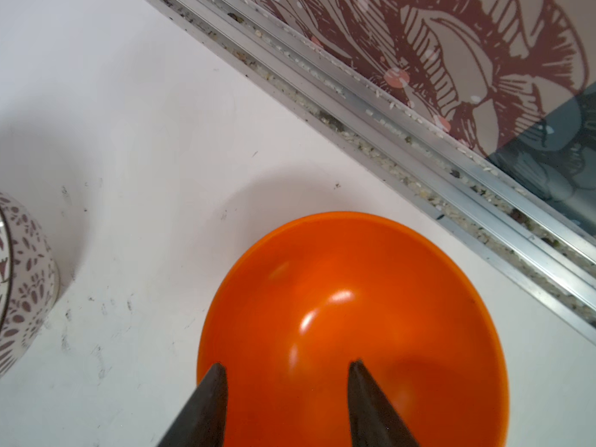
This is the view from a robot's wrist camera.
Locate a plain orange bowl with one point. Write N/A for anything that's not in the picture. (345, 315)
